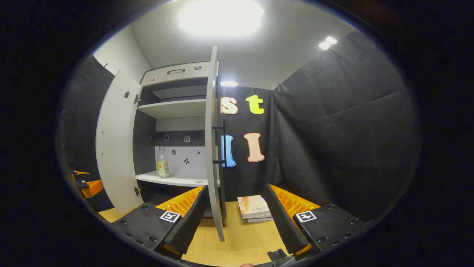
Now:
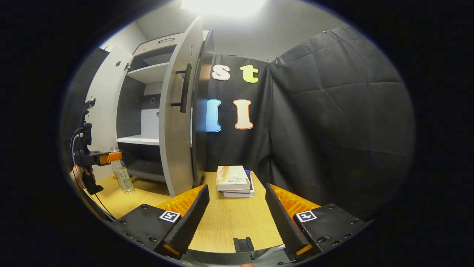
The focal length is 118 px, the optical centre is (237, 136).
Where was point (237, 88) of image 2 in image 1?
[245, 121]
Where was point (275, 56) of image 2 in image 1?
[277, 83]
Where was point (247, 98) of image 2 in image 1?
[256, 131]
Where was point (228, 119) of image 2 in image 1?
[241, 153]
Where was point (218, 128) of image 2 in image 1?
[233, 163]
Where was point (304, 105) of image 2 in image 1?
[310, 133]
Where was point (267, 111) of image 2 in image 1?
[275, 141]
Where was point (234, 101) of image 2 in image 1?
[244, 135]
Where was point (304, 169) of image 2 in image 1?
[315, 190]
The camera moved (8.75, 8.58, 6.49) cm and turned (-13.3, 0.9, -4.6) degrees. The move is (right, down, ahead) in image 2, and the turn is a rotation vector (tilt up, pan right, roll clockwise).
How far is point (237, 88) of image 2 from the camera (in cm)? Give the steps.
In image 1: (245, 121)
Lens distortion: too large to triangulate
Depth ≈ 100.9 cm
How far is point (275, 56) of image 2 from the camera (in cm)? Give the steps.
In image 1: (277, 83)
Lens distortion: too large to triangulate
Depth ≈ 107.0 cm
